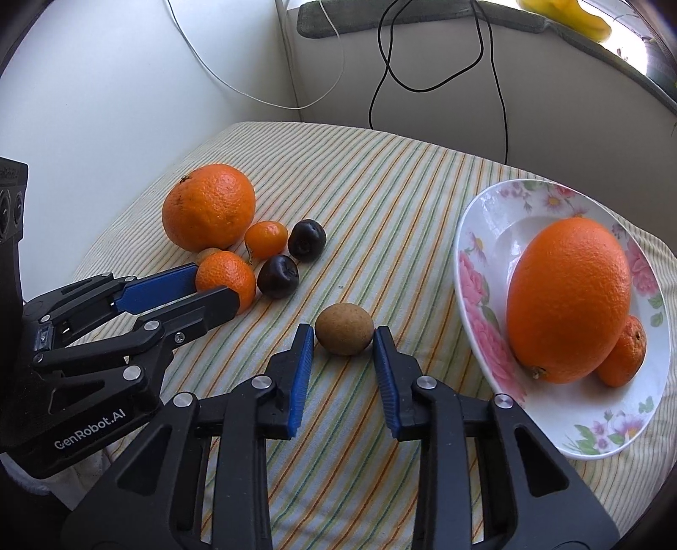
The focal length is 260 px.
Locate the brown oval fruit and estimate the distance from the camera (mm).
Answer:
(345, 328), 112 mm

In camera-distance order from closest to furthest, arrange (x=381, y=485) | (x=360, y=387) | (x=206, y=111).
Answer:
(x=381, y=485) → (x=360, y=387) → (x=206, y=111)

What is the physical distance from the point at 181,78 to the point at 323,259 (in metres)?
0.36

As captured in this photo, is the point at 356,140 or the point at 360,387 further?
the point at 356,140

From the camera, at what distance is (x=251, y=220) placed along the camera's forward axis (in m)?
0.18

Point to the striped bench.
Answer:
[398, 203]

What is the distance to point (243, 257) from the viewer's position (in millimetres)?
174

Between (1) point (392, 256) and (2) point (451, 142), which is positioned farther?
(2) point (451, 142)

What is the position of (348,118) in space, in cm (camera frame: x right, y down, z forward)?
(1.7, -29.1, 45.0)

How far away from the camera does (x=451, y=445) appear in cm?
5.1

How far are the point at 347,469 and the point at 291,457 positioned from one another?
26 millimetres

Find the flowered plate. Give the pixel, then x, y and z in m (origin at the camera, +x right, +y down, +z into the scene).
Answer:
[478, 271], at (0.067, 0.002, 0.114)

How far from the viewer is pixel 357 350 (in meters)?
0.12

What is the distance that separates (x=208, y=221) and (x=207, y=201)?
0.043 ft

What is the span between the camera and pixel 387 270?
15.1 centimetres

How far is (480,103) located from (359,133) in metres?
0.23

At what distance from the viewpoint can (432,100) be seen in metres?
0.34

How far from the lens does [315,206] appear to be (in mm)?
193

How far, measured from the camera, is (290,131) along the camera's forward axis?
0.958ft

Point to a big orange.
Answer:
(569,305)

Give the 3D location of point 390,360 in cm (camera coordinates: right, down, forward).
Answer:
(1.9, 3.5, 9.3)
